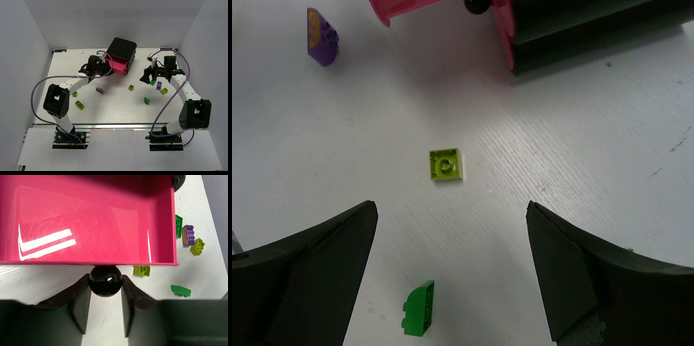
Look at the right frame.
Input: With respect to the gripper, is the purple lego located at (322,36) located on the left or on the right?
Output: left
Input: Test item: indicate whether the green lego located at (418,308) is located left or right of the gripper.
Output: left
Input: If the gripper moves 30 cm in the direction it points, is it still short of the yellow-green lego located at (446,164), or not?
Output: no
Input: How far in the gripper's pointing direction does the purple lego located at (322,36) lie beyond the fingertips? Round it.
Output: roughly 0.27 m
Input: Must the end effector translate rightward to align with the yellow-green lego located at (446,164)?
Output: no
